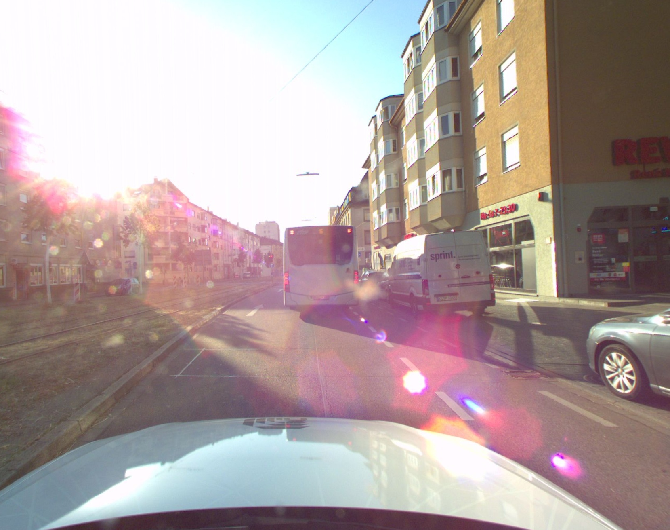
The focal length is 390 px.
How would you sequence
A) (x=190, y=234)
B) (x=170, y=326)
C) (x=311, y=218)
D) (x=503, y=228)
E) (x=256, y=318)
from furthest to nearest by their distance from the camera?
1. (x=190, y=234)
2. (x=311, y=218)
3. (x=503, y=228)
4. (x=256, y=318)
5. (x=170, y=326)

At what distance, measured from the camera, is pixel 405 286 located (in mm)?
13420

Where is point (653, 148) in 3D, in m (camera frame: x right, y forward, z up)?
(9.94, 14.48, 3.67)

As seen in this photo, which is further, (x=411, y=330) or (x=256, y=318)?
(x=256, y=318)

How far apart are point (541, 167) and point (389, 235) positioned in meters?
18.9

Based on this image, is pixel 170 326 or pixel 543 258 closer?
pixel 170 326

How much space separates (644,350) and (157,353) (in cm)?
671

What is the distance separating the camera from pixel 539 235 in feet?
49.7

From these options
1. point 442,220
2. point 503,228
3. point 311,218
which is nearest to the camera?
point 503,228

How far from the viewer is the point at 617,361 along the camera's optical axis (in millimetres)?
5029

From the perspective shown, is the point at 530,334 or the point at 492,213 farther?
the point at 492,213

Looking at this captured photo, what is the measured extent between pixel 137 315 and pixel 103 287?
1277 inches

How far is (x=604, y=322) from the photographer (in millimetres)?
5395

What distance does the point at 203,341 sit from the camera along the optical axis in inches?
335

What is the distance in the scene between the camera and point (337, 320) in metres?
12.3

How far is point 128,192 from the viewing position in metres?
66.6

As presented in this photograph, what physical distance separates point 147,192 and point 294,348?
66594mm

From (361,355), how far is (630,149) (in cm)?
1252

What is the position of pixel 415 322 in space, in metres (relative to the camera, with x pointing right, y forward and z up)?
(2.23, 12.00, -1.66)

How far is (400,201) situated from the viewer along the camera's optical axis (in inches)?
1297

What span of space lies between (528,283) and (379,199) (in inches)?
880

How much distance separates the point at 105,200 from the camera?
137 feet

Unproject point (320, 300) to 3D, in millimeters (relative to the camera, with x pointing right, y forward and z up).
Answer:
(-581, 13035, -1151)
